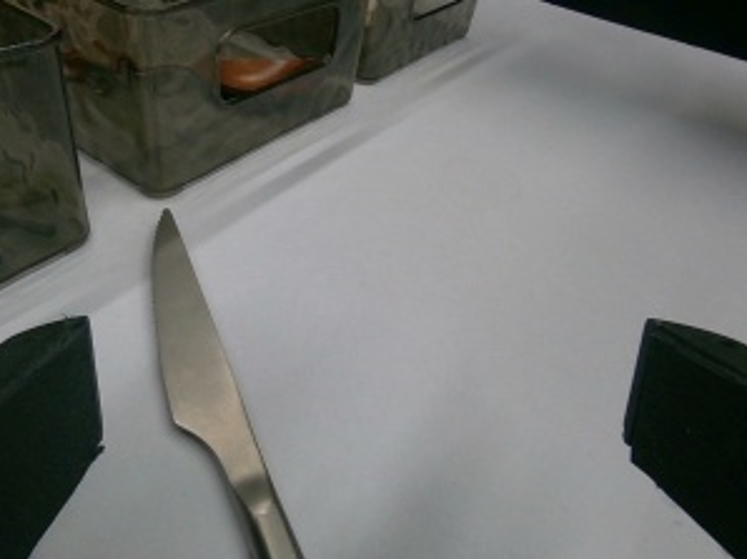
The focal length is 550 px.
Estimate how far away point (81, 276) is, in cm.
19.9
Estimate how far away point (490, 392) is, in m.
0.186
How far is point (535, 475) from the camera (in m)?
0.166
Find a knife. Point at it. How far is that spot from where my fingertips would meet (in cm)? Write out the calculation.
Where the fingertips would meet: pixel (359, 337), depth: about 11.4 cm
Knife: pixel (204, 397), depth: about 16.5 cm
Forward = object depth - fingertip depth = 16.5 - 11.4 = 5.1 cm
Right of the fingertips: about -4.3 cm
Down from the fingertips: about 2.2 cm
Straight-line distance = sqrt(forward^2 + right^2 + down^2) = sqrt(5.1^2 + (-4.3)^2 + 2.2^2) = 7.0 cm
